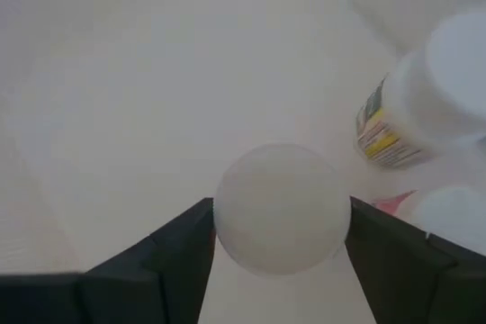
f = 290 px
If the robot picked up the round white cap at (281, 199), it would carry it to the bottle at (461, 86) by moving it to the right in the frame.
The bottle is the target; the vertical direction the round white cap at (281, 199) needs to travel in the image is up.
